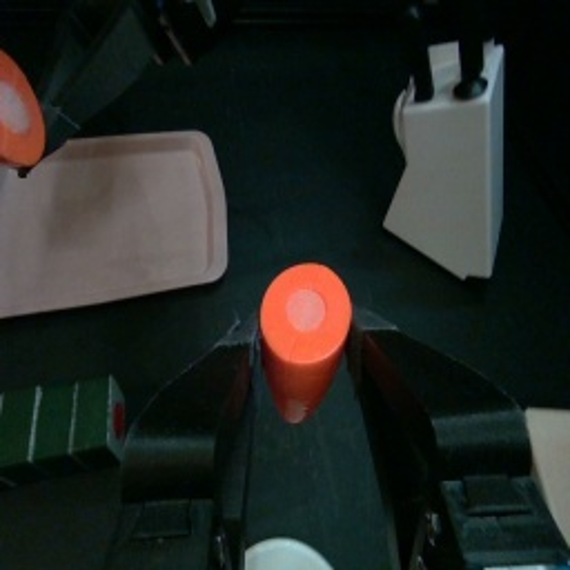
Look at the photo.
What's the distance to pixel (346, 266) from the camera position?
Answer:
34.0 centimetres
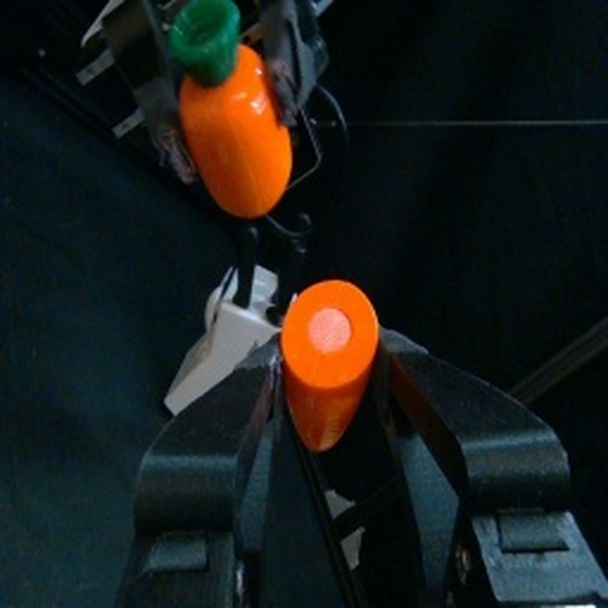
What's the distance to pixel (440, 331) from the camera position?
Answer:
47.8 centimetres
